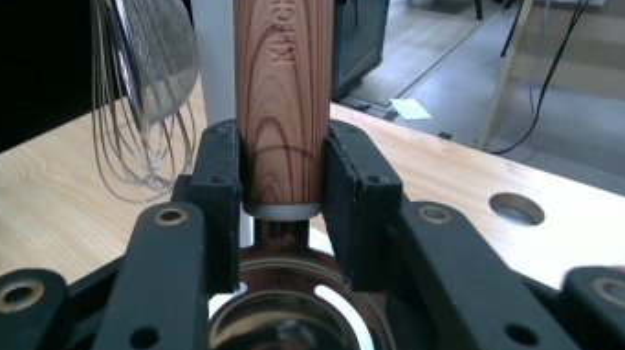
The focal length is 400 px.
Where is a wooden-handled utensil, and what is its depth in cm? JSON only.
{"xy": [285, 61], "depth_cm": 8.8}
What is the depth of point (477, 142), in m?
1.558
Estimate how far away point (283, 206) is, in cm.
9.3
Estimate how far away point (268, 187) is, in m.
0.093
